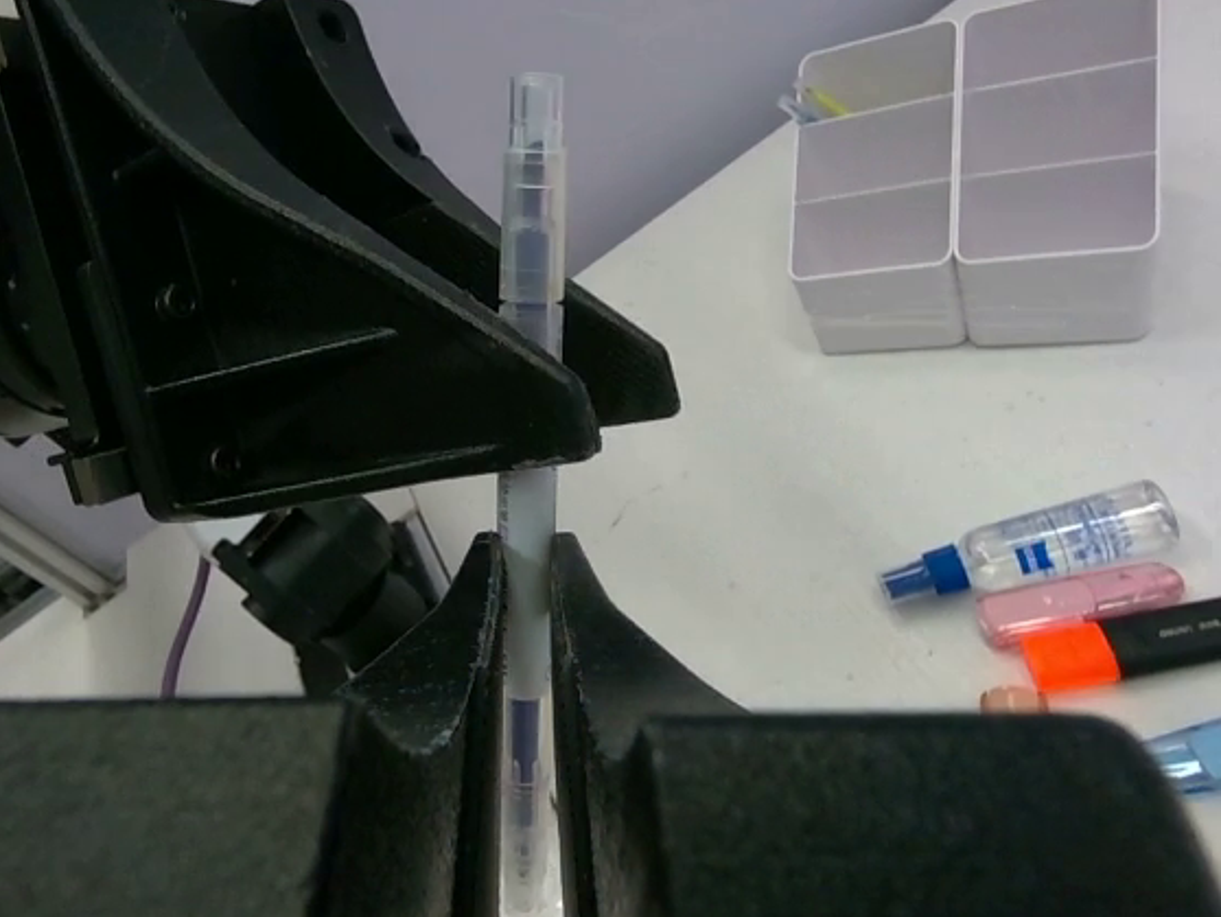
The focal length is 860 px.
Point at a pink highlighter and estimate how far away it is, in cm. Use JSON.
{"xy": [1121, 592], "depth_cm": 38.4}
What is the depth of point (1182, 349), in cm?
45.8
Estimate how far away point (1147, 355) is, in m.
0.465
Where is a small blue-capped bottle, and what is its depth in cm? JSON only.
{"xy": [1121, 526], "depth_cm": 38.8}
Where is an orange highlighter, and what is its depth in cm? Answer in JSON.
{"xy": [1101, 653], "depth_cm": 36.9}
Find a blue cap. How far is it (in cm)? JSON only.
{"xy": [942, 572], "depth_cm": 41.8}
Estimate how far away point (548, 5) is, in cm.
67.7
